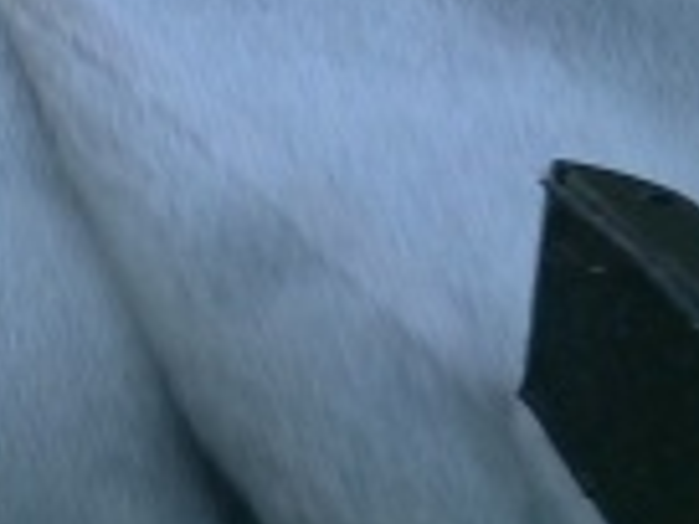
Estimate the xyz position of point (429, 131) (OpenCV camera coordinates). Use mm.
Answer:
(12, -21, 184)

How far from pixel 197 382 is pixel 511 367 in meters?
0.04

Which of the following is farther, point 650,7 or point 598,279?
point 650,7

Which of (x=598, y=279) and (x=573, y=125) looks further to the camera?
(x=573, y=125)

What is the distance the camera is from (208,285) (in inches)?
5.13

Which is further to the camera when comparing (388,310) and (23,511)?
(388,310)

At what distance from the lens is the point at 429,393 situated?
0.13 m

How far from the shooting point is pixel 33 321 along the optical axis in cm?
12.9

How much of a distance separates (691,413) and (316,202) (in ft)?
0.26

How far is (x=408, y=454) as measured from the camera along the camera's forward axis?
12.1cm

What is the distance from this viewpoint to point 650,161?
20.4cm

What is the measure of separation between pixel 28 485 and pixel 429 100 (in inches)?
4.00

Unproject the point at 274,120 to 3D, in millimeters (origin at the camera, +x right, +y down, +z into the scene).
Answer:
(-11, -21, 166)

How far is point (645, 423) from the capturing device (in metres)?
0.09

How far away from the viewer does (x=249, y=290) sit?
0.13 meters

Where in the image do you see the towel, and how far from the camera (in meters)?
[336, 74], 0.181 meters

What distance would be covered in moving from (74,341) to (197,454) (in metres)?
0.02

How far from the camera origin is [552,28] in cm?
21.0
